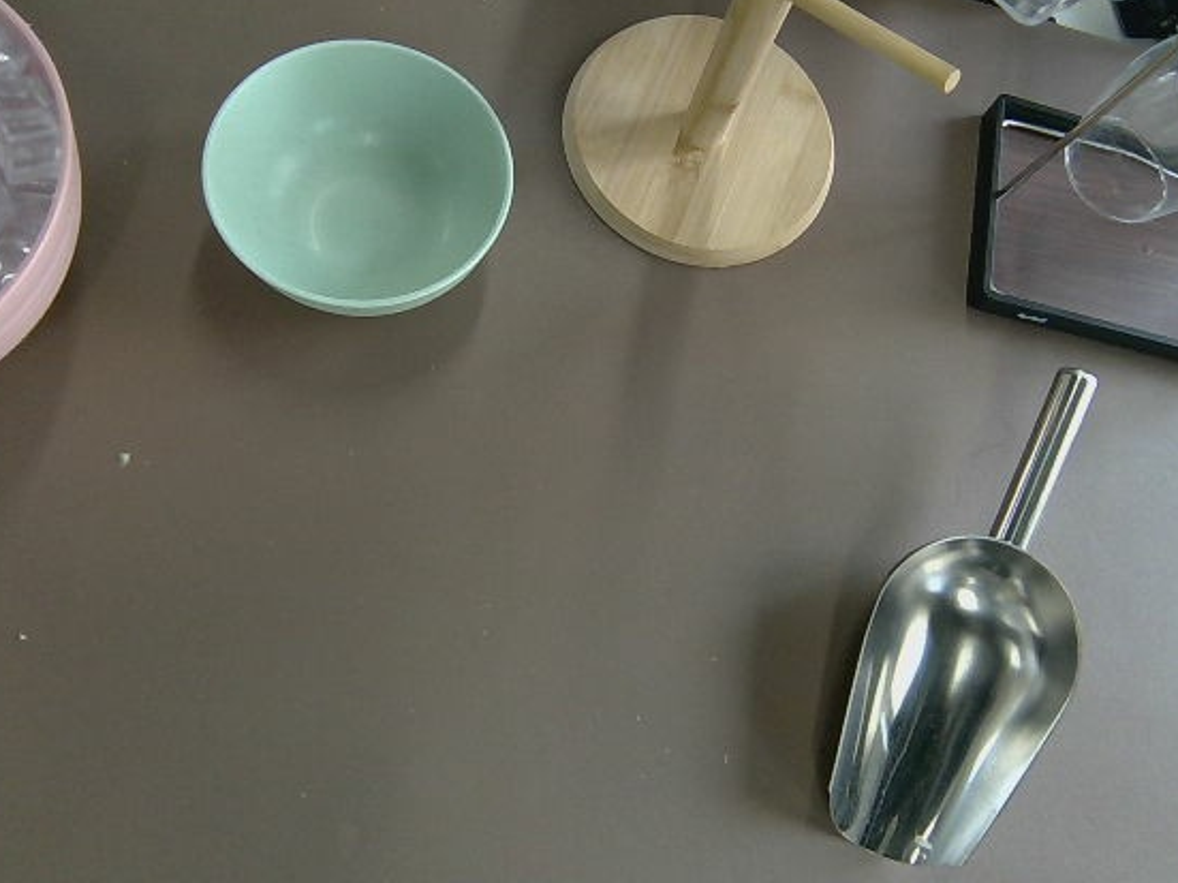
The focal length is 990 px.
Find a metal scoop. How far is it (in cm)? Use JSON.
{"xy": [965, 678], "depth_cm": 45.3}
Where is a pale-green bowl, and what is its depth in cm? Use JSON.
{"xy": [355, 165], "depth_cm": 48.8}
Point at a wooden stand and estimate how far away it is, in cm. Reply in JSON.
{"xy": [698, 135], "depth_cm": 51.3}
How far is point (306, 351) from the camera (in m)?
0.467
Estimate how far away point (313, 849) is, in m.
0.402
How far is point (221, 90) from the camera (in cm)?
50.2
